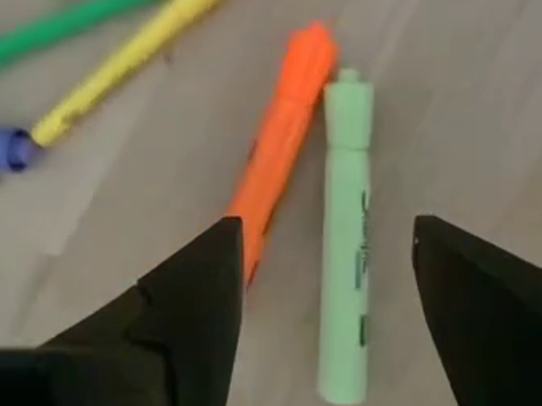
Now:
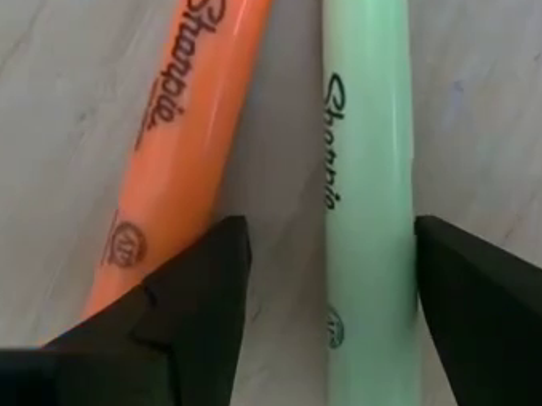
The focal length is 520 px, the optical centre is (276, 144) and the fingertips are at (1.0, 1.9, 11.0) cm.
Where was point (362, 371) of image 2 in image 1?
[335, 356]
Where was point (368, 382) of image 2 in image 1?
[339, 365]
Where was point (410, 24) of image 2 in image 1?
[371, 181]
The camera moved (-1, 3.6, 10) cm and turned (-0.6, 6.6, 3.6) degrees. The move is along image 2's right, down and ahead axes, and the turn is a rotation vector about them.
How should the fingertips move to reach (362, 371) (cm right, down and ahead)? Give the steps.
Match in image 1: (335, 356)
Lens distortion: small
With the camera's turn undone = (335, 356) rotated by (0.6, -6.6, -3.6) degrees = (288, 346)
Parallax in x = 288 - 362 = -74 px
Pixels from centre = 288 - 276 = 12 px
Depth = (focal length × move right - pixels from centre × move ahead) / parallax = (520 × (-1) - 12 × 10) / (-74) = (-520 - 120) / (-74) = -640 / (-74) = 8.6 cm
Right of the camera = (x - centre x) × depth / focal length = (362 - 276) × 8.6 / 520 = 1.4 cm
Down from the camera = (y - centre y) × depth / focal length = (371 - 144) × 8.6 / 520 = 3.8 cm
Offset = (right, down, depth) - fingertips = (1.4, 3.8, 8.6) - (1.0, 1.9, 11.0) = (0.4, 1.9, -2.4) cm
If I closed now, would that point be between the fingertips? maybe
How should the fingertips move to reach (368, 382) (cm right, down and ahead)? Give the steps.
Match in image 1: (339, 365)
Lens distortion: small
With the camera's turn undone = (339, 365) rotated by (0.6, -6.6, -3.6) degrees = (292, 354)
Parallax in x = 292 - 368 = -76 px
Pixels from centre = 292 - 276 = 16 px
Depth = (focal length × move right - pixels from centre × move ahead) / parallax = (520 × (-1) - 16 × 10) / (-76) = (-520 - 160) / (-76) = -680 / (-76) = 8.9 cm
Right of the camera = (x - centre x) × depth / focal length = (368 - 276) × 8.9 / 520 = 1.6 cm
Down from the camera = (y - centre y) × depth / focal length = (382 - 144) × 8.9 / 520 = 4.1 cm
Offset = (right, down, depth) - fingertips = (1.6, 4.1, 8.9) - (1.0, 1.9, 11.0) = (0.6, 2.2, -2.1) cm
If I closed now, would that point be between the fingertips? maybe
